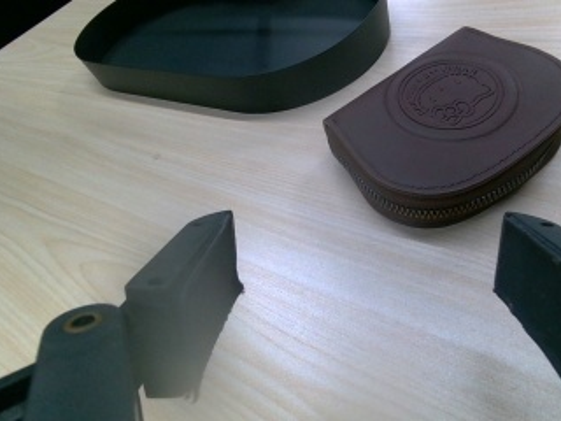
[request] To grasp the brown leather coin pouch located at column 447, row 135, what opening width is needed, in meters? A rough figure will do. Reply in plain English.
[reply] The breadth of the brown leather coin pouch located at column 447, row 135 is about 0.11 m.
